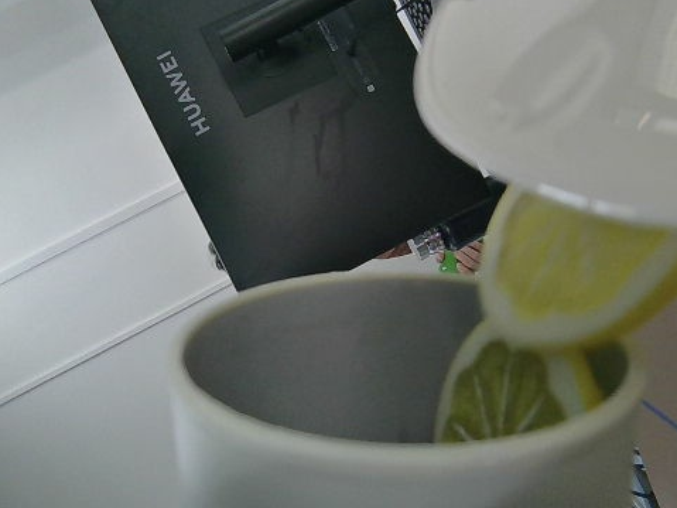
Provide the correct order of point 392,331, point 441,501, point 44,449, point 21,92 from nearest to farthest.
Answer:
point 441,501, point 392,331, point 21,92, point 44,449

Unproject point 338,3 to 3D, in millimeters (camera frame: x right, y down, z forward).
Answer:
(0, -268, 691)

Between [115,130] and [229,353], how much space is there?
2480mm

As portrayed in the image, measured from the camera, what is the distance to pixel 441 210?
75.7cm

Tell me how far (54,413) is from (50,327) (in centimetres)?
36.1

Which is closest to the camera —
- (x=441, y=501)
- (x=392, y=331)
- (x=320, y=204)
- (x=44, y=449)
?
(x=441, y=501)

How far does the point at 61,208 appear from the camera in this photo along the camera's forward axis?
2466 mm

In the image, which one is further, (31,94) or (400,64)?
(31,94)

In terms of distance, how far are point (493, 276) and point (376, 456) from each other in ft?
0.239

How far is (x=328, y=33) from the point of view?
2.496 ft

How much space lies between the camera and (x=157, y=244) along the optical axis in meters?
2.567

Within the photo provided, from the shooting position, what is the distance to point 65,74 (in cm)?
235.5

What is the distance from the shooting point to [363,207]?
74.6cm

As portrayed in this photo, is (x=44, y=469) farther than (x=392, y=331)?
Yes

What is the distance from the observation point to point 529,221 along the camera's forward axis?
157mm

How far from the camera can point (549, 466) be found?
3.73 inches

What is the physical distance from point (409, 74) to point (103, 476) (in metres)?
2.497

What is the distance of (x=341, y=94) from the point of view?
0.754 metres

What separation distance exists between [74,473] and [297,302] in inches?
114.50

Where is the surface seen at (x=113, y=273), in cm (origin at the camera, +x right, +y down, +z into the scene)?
(-87.8, 7.7, 256.0)

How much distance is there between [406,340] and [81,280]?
8.515 ft

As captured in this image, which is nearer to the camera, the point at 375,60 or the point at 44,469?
the point at 375,60

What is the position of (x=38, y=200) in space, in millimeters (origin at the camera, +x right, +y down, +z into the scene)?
(-1122, -202, 2444)
